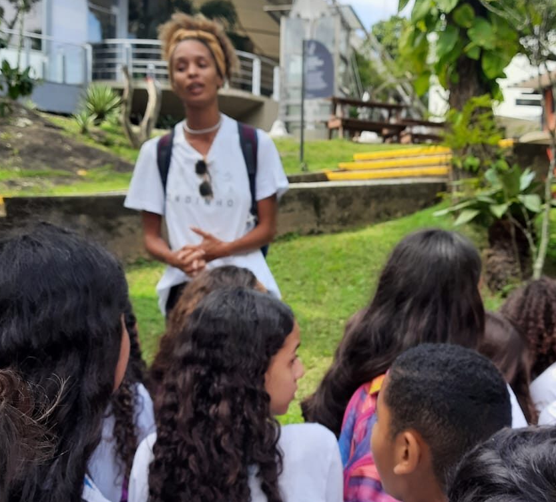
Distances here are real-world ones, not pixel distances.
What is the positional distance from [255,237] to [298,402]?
1.67 metres

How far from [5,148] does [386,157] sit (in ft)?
18.1

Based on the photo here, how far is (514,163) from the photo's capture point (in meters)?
7.43

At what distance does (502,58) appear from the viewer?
22.5ft

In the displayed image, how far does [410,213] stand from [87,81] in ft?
34.4

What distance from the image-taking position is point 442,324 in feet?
7.67

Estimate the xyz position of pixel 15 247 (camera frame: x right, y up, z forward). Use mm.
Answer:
(-538, 5, 1577)

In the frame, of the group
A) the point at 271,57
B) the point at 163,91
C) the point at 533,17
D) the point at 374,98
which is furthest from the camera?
the point at 271,57

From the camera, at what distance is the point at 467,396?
1582 millimetres

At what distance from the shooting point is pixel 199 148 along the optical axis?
3.50 metres

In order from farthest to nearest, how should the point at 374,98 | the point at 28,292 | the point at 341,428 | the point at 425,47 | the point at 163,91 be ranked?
the point at 374,98 > the point at 163,91 > the point at 425,47 > the point at 341,428 > the point at 28,292

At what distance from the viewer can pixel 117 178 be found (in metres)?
10.3

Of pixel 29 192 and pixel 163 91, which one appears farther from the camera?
pixel 163 91

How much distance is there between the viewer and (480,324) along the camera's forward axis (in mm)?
2410

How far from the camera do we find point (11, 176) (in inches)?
368

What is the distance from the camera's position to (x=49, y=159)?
1088 cm

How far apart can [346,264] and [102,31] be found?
1702 centimetres

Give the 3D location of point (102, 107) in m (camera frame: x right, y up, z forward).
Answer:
(-3.35, 2.74, 14.81)

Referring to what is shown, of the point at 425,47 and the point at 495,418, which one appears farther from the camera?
the point at 425,47

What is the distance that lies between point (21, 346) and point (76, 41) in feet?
58.3

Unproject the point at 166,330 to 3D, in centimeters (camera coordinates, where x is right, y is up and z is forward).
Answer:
(-44, -31, 298)

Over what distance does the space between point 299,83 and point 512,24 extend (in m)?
9.83
